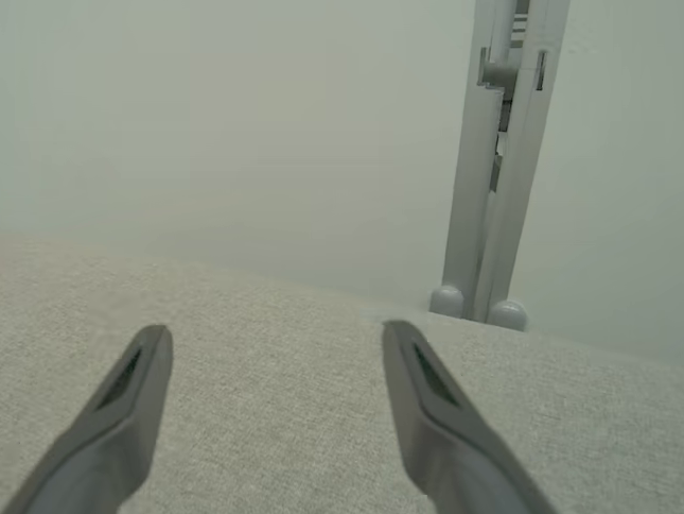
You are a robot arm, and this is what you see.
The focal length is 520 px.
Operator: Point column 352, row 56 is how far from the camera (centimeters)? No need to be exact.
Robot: Somewhere near 61 centimeters.
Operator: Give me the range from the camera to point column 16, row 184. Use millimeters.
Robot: Roughly 900 millimeters.
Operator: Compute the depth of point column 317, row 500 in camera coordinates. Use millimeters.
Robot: 197 millimeters.
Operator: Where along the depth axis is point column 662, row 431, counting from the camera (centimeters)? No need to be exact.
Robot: 25 centimeters, roughly.
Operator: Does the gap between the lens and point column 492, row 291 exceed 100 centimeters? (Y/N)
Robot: N
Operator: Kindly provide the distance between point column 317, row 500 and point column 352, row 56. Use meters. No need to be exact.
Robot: approx 0.53 meters
